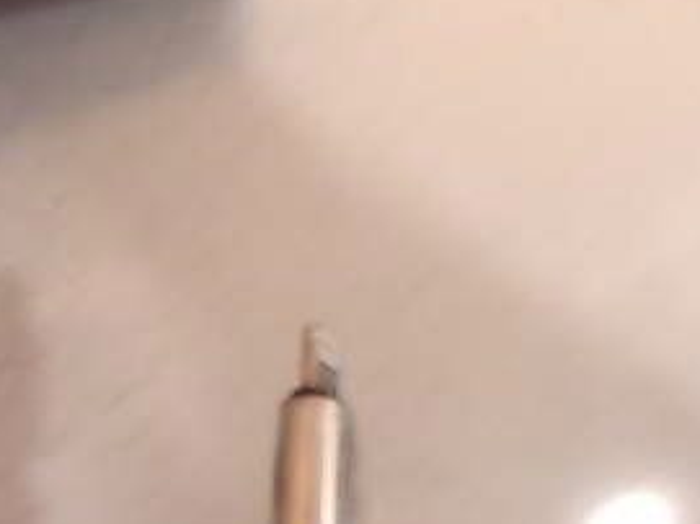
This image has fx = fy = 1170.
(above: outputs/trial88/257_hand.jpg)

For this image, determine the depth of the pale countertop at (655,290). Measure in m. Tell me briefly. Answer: About 0.305 metres from the camera.
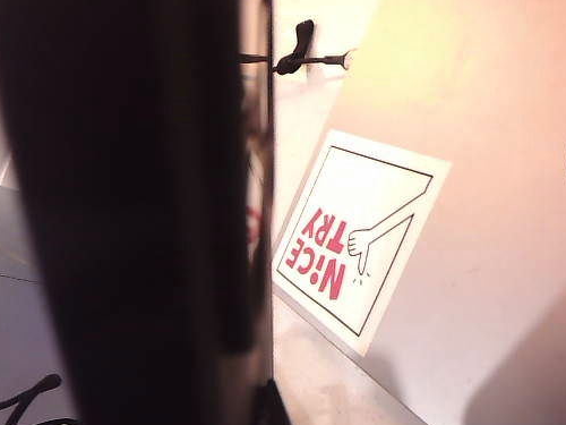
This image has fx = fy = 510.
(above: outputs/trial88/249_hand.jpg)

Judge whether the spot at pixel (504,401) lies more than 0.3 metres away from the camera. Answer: no
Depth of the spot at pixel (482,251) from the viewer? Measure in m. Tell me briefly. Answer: 0.192 metres.
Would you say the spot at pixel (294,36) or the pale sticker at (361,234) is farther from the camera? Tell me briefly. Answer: Probably the spot at pixel (294,36).
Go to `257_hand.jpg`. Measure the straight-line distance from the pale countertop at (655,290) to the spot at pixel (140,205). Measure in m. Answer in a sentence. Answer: I'd say 0.152 metres.
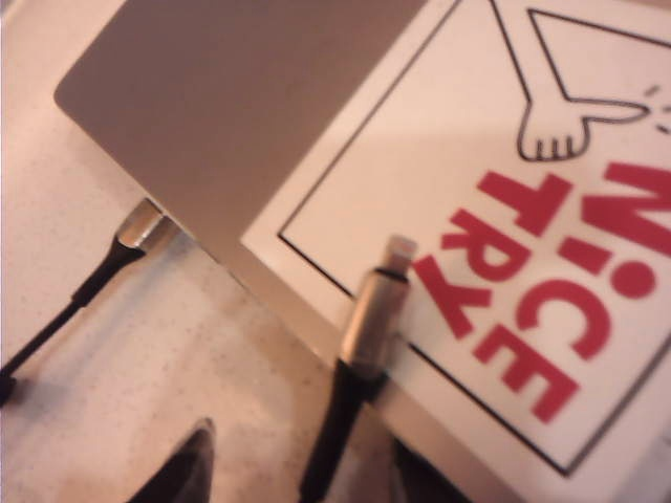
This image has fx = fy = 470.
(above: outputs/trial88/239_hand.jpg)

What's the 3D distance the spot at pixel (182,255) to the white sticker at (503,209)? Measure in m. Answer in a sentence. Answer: It comes to 0.106 metres.
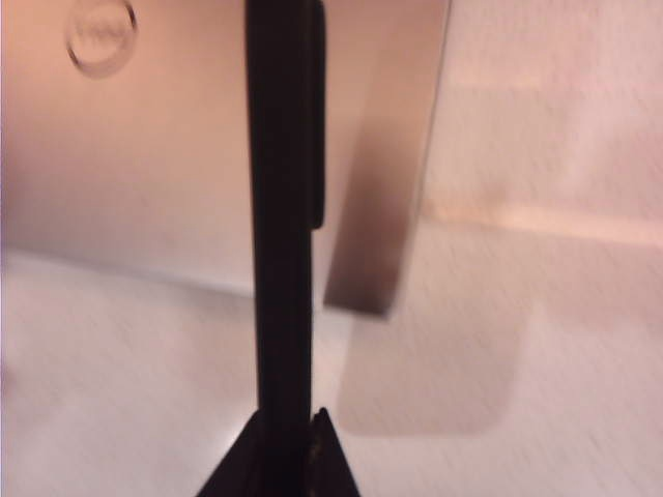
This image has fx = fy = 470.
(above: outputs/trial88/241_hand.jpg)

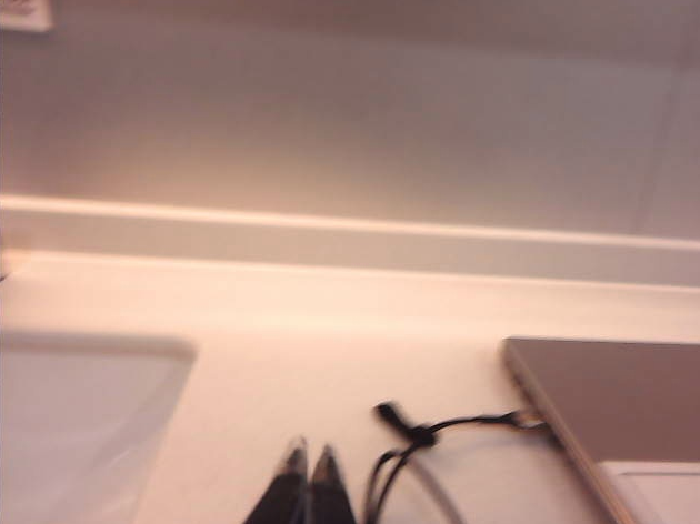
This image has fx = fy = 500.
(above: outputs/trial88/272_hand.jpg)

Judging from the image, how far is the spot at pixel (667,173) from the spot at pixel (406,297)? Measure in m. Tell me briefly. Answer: approx 0.316 metres
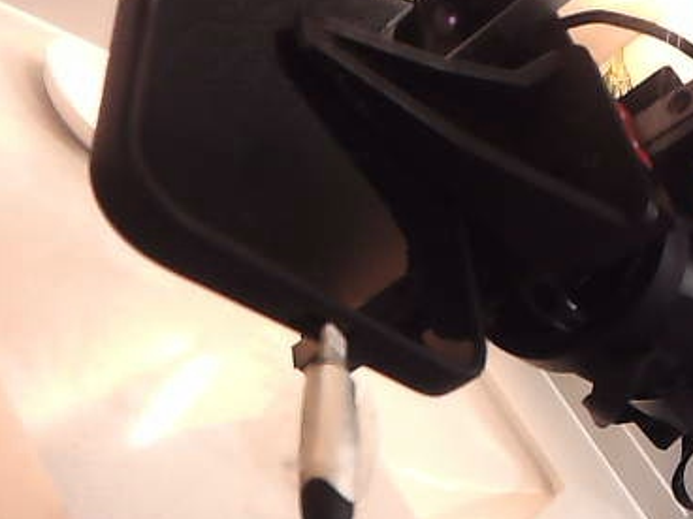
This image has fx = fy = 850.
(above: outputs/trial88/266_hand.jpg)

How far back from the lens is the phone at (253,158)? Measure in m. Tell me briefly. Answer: Around 0.142 metres.
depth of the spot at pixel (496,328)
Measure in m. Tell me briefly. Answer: Close to 0.228 metres.
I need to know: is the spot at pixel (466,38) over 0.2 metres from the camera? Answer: yes
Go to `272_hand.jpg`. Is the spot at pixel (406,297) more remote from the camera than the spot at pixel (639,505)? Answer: yes
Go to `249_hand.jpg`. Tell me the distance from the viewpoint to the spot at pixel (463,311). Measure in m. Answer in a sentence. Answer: The camera is 0.191 metres from the spot at pixel (463,311).
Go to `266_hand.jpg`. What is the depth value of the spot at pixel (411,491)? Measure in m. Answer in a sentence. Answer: The camera is 0.598 metres from the spot at pixel (411,491).
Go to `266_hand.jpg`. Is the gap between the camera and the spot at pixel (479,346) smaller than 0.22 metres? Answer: yes
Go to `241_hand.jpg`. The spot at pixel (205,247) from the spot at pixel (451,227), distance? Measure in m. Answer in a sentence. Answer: That's roughly 0.108 metres.
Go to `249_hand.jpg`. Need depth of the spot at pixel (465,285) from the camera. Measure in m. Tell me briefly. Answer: Looks like 0.193 metres.
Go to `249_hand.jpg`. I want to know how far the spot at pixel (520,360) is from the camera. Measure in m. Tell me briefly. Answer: Somewhere near 0.170 metres.
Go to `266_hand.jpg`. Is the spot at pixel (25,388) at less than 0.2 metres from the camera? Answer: no
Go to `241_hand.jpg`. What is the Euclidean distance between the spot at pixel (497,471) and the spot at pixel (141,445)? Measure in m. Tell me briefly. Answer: Straight line: 0.168 metres.
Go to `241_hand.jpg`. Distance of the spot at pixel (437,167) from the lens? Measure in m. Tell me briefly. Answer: 0.205 metres from the camera.
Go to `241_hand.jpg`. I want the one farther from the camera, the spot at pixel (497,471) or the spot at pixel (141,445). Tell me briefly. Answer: Looks like the spot at pixel (141,445).
